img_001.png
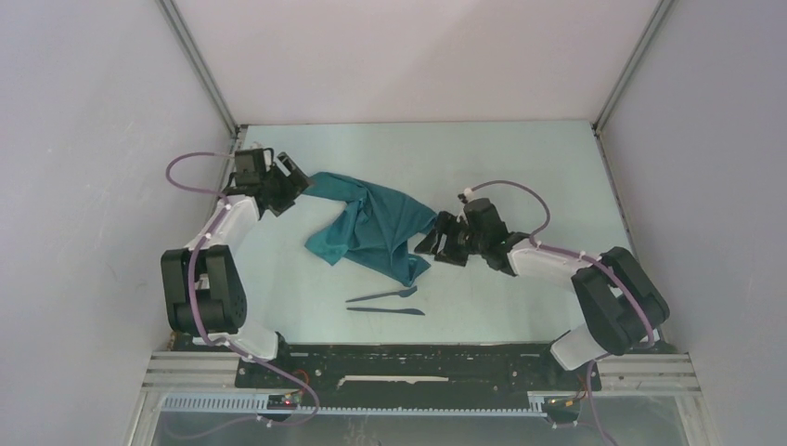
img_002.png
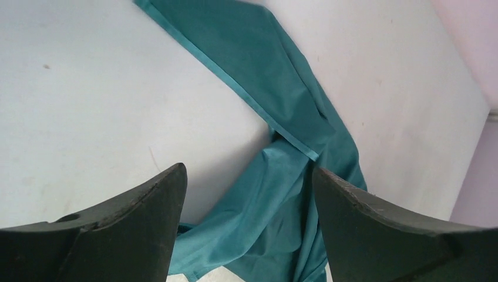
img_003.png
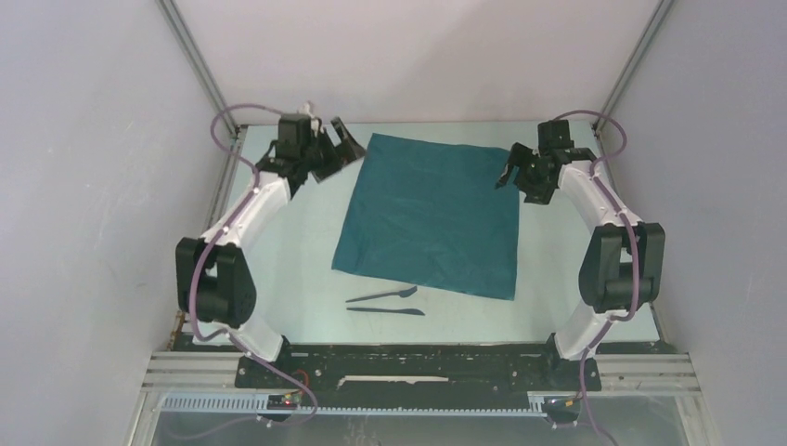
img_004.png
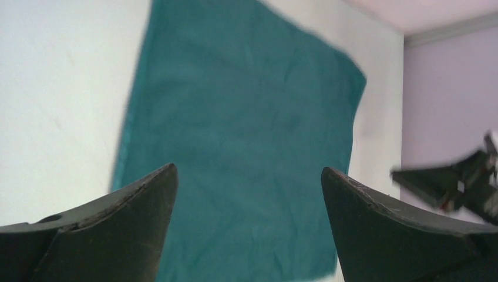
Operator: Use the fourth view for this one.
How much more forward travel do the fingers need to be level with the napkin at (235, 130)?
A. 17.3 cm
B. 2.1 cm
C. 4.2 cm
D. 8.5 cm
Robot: A.
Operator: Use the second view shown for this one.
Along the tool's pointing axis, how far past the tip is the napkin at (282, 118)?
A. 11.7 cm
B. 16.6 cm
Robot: A.
